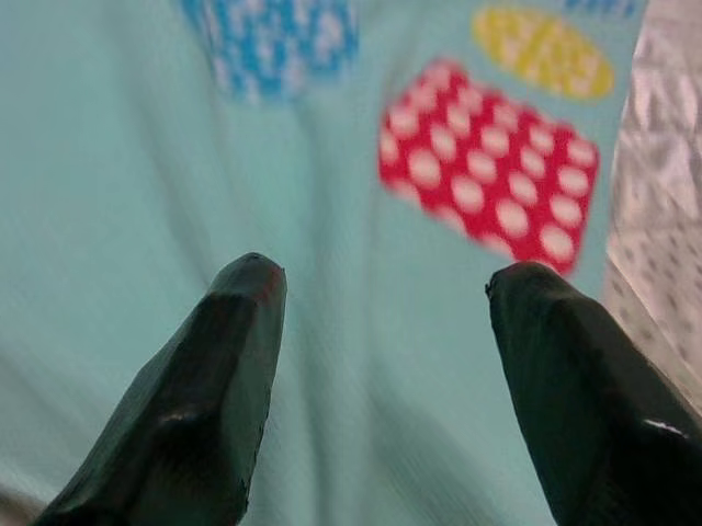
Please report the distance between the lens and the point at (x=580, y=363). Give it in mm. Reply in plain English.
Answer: The point at (x=580, y=363) appears at a camera distance of 65 mm.
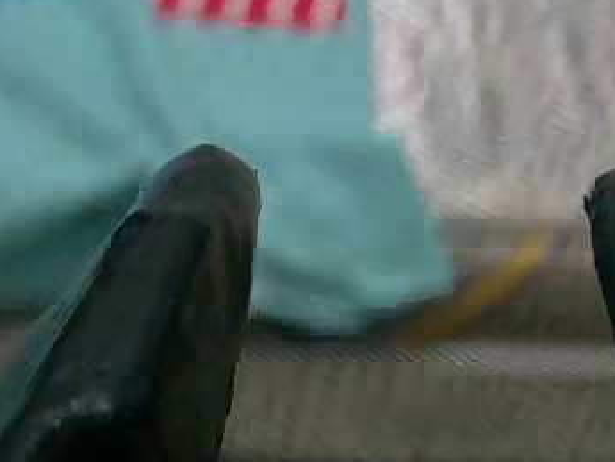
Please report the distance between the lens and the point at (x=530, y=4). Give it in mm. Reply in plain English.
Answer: The point at (x=530, y=4) appears at a camera distance of 515 mm.
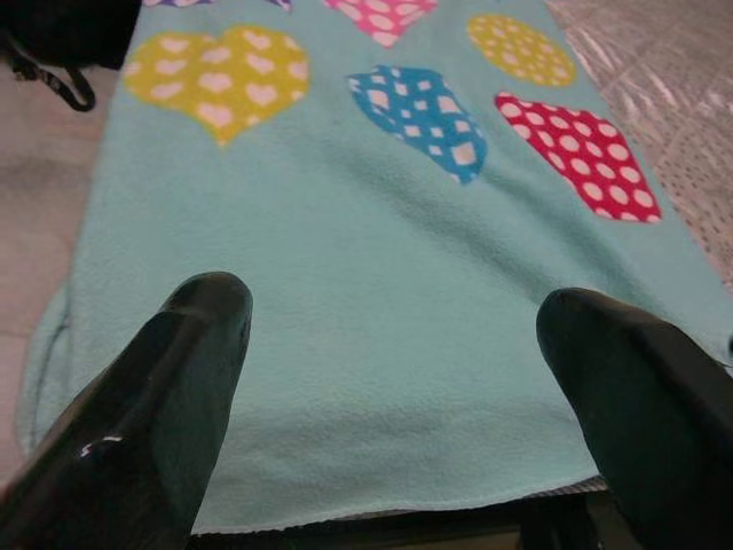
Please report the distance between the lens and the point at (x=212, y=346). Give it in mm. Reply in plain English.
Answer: The point at (x=212, y=346) appears at a camera distance of 76 mm.
